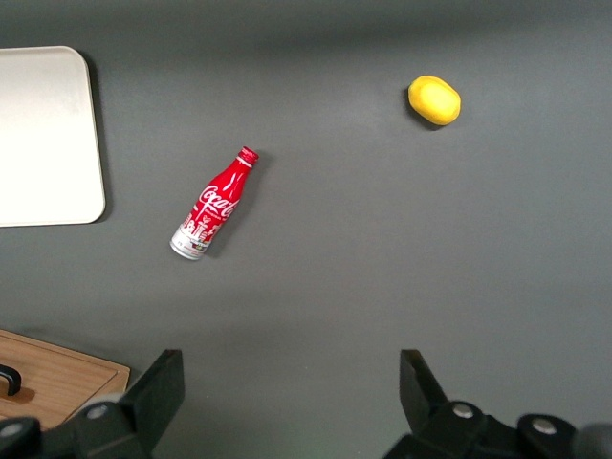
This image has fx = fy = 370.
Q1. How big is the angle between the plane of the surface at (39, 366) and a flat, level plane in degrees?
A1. 90

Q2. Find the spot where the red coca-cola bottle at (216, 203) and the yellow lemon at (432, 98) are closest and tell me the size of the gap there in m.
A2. 0.23

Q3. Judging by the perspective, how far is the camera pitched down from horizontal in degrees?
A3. 82

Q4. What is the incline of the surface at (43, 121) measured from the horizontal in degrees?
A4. 0

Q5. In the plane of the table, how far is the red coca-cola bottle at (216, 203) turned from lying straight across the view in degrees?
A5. 53

